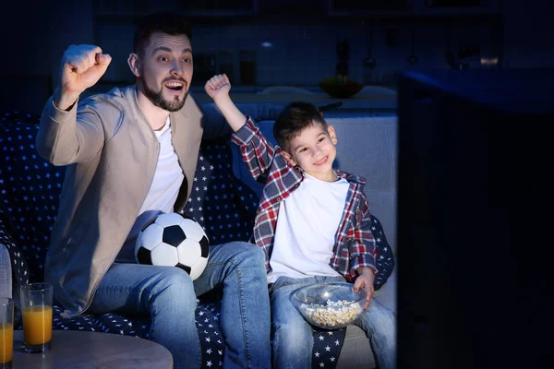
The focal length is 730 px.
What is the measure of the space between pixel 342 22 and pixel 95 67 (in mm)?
3548

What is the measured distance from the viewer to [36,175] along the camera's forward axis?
88.7 inches

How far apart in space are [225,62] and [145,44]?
109 inches

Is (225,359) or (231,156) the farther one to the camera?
(231,156)

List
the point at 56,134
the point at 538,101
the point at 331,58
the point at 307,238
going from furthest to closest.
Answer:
the point at 331,58 > the point at 307,238 > the point at 56,134 > the point at 538,101

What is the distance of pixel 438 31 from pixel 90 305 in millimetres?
3766

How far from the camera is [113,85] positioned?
4.64 metres

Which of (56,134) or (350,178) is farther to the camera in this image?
(350,178)

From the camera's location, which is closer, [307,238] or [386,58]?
[307,238]

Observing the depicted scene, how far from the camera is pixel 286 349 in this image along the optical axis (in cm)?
189

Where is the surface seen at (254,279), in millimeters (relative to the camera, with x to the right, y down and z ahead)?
(-62, 263, 2008)

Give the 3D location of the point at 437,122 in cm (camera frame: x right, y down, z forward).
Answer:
(10, -4, 43)

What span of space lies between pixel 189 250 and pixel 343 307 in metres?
0.45

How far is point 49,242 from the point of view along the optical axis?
2.24 metres

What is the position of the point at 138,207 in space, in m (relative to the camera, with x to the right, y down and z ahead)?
(-0.39, 0.06, 2.04)

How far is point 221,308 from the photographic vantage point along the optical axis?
2.02 metres

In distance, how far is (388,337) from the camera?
1953mm

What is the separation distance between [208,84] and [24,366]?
1.06 meters

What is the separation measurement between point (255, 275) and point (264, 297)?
0.07 m

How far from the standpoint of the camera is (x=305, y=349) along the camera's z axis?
190cm

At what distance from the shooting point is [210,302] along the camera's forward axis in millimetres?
2141

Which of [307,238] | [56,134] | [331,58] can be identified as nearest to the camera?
[56,134]

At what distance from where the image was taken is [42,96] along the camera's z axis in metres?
4.39
